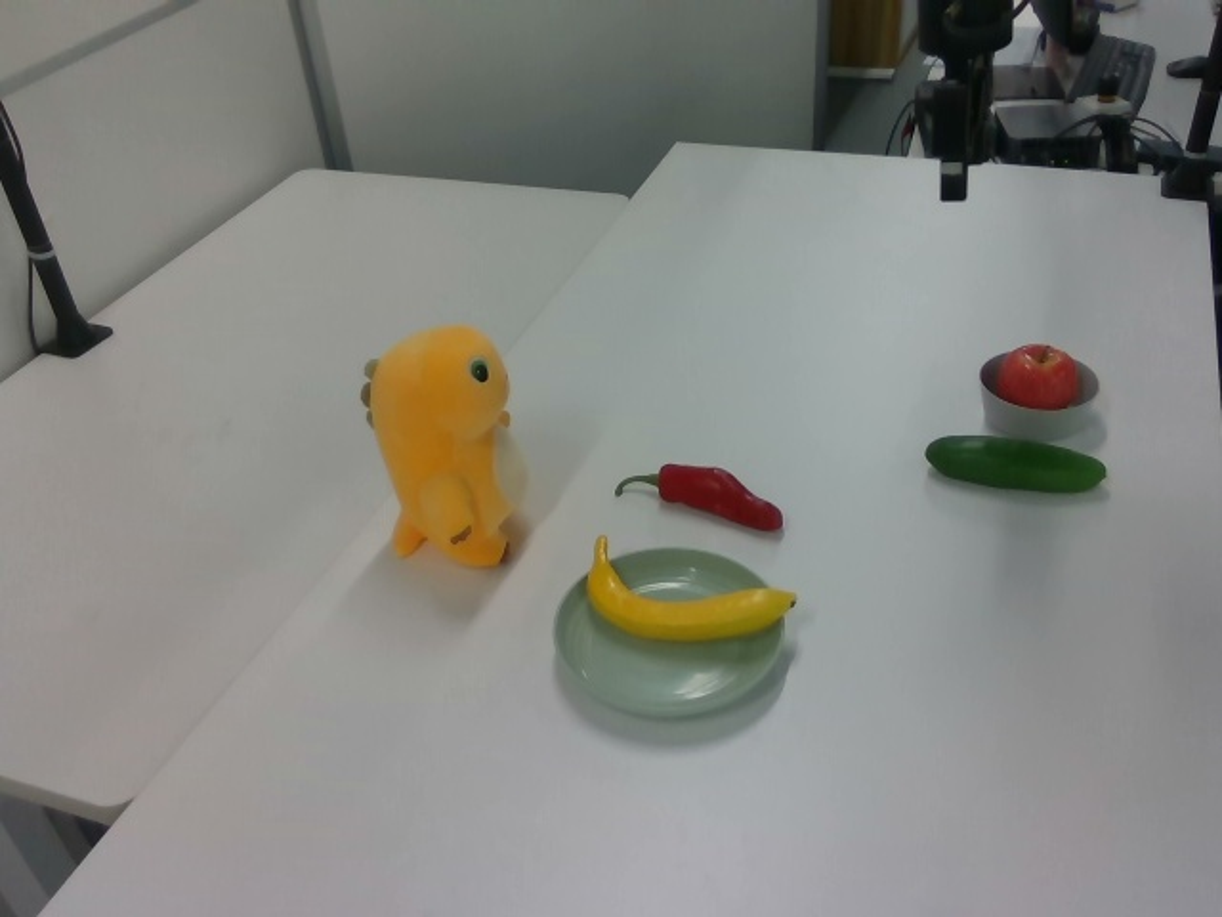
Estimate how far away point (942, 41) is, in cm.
93.3
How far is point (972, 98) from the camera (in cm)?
95.5
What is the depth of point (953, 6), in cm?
91.8
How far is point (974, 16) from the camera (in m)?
0.913
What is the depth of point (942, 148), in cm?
94.2
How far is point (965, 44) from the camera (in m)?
0.926
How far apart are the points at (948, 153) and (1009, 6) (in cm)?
12.1
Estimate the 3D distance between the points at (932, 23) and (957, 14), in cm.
2.3
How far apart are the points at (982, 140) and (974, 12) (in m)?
0.149
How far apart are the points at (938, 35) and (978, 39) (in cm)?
3.1
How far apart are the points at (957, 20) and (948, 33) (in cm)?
1.3
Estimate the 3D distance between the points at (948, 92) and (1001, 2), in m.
0.079
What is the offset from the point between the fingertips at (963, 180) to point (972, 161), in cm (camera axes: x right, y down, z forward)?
1.8, -2.5, 3.1
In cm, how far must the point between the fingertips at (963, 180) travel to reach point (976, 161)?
4.4
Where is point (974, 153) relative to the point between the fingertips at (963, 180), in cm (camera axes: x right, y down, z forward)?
1.8, -3.0, 2.7
